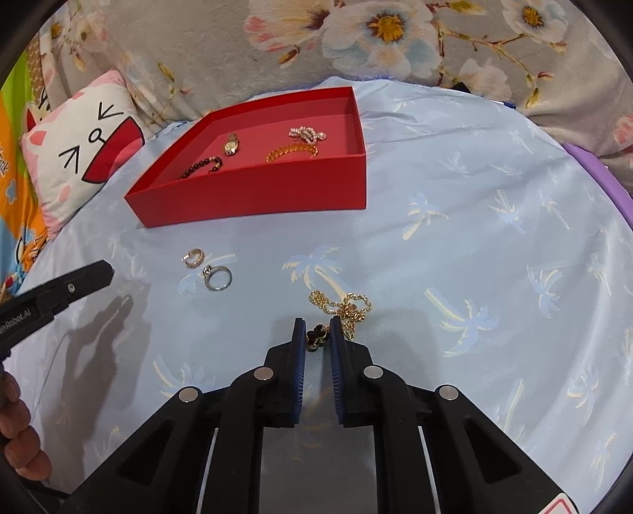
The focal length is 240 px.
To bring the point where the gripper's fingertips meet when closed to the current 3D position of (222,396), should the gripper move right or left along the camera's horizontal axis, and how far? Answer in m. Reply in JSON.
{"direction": "left", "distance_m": 0.034}

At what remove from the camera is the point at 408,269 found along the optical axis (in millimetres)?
151

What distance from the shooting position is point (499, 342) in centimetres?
11.0

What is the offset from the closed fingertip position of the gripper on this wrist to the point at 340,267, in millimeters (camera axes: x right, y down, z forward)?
(14, -35, 31)

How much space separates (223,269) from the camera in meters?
0.172

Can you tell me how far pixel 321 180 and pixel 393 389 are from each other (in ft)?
0.483

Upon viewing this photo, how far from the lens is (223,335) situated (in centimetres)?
13.9

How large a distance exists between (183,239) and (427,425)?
0.745ft

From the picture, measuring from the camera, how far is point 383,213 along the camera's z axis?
0.613 feet

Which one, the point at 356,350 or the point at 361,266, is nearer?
the point at 356,350

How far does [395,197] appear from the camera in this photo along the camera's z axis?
0.647 feet

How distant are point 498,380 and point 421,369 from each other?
0.048 meters

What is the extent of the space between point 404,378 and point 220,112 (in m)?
0.438

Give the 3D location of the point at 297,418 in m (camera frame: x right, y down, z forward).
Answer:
(-0.007, 0.049, 0.067)

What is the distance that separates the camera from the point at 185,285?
0.551 ft

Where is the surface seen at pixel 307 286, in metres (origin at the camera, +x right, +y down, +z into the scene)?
(-0.007, 0.013, 0.154)

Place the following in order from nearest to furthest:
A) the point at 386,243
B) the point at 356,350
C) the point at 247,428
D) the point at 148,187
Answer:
the point at 247,428 < the point at 356,350 < the point at 386,243 < the point at 148,187

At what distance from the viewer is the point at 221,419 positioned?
0.181 ft

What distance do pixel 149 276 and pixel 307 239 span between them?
144mm

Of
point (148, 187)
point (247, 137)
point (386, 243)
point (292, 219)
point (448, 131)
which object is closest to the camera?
point (386, 243)

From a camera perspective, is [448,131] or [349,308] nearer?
[349,308]

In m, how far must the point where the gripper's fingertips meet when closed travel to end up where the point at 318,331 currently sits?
0.001

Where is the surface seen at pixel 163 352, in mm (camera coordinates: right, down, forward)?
(-105, 58, 134)

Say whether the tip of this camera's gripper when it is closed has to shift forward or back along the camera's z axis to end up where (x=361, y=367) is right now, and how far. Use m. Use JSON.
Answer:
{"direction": "back", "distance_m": 0.044}

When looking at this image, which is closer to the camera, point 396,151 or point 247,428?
point 247,428

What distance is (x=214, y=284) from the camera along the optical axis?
6.50 inches

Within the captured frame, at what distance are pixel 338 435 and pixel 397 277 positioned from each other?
9.9cm
